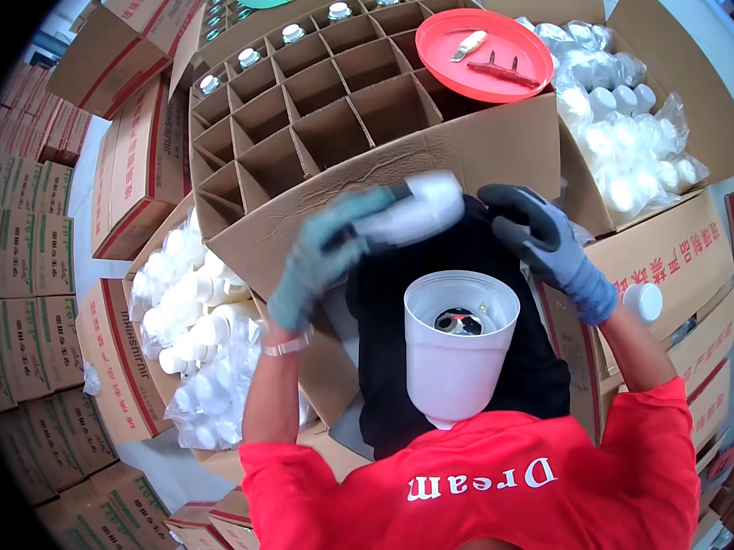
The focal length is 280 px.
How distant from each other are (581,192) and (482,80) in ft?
1.122

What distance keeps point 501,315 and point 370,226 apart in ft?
0.662

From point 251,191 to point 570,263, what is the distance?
0.493m

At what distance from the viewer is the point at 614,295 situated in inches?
7.96

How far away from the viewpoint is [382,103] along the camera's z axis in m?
0.426

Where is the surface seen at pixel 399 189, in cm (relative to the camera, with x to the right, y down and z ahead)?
(3.0, -8.1, 25.8)

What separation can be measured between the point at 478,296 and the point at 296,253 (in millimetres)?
220

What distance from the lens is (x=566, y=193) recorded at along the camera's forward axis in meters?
0.537

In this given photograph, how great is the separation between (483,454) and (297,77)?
688 mm

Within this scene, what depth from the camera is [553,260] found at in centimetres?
22.1

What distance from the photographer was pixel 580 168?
1.480ft

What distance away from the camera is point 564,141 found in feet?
1.537

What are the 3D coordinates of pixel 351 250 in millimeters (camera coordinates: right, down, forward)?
(-14, -22, 252)

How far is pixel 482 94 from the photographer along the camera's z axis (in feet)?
1.104

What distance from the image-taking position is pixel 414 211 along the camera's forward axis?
260 mm

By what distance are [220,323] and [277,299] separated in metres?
0.484

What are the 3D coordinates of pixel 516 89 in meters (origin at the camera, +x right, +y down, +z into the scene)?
(0.241, -0.313, 0.344)

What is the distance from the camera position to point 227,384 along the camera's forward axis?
615 mm
